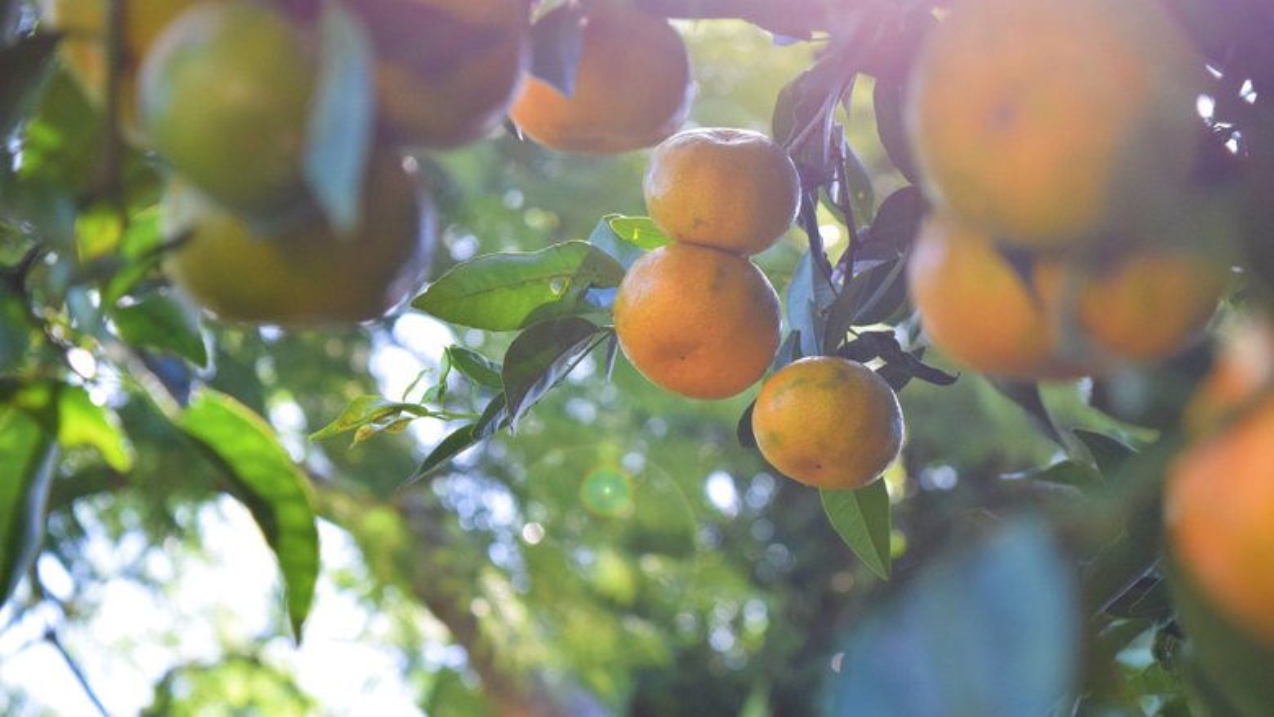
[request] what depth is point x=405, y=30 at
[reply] Around 52.9cm.
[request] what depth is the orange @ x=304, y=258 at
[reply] Around 51.6cm.
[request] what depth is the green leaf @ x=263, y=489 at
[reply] Around 67.7cm.
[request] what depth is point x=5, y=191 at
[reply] Around 56.2cm.
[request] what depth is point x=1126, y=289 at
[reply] Around 50.5cm.
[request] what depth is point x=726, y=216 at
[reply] Around 71.1cm.
